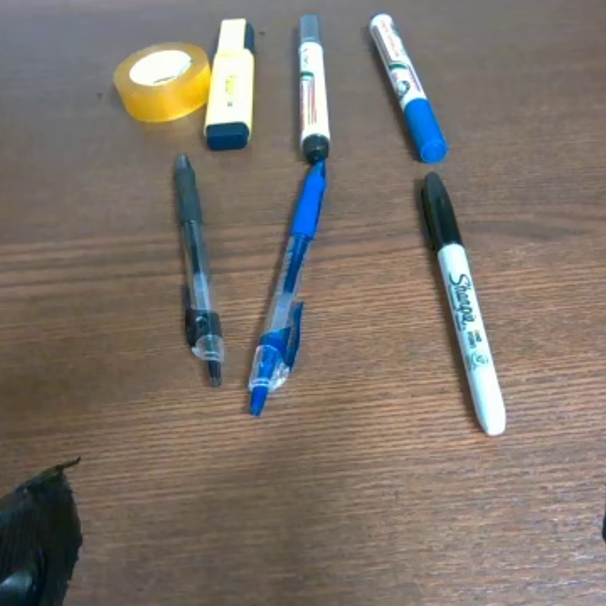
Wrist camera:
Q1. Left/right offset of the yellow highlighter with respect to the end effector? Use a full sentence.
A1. In the left-right direction, the yellow highlighter is displaced from the claw by 68 millimeters left.

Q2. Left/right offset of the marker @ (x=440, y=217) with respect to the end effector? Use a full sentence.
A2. In the left-right direction, the marker @ (x=440, y=217) is displaced from the claw by 42 millimeters right.

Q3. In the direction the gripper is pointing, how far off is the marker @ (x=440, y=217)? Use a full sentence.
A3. Along the tool axis, the marker @ (x=440, y=217) sits beyond the tool tip by 178 millimeters.

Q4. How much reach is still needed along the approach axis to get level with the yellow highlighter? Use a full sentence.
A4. To be level with the yellow highlighter, the gripper must still advance 238 millimeters.

